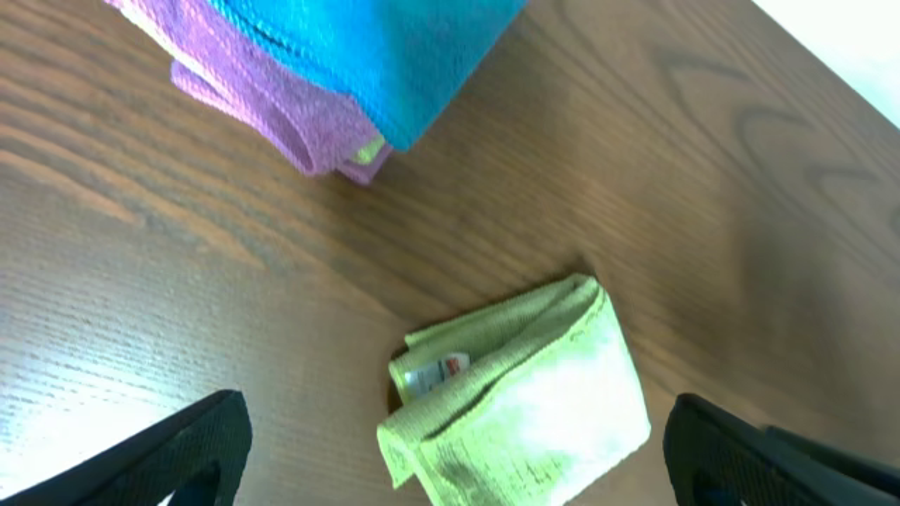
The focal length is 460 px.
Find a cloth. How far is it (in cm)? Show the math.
Position in the image: (529, 423)
Edge pixels: (383, 456), (631, 366)
Apparent size = √((631 - 383)² + (456 - 366)²) = 264 px
Actual size ≈ 15.8 cm
Depth = focal length · actual size / apparent size = 460 · 15.8 / 264 = 27.5 cm
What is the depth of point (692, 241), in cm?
35.7
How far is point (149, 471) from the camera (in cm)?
6.6
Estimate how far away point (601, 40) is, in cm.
32.6
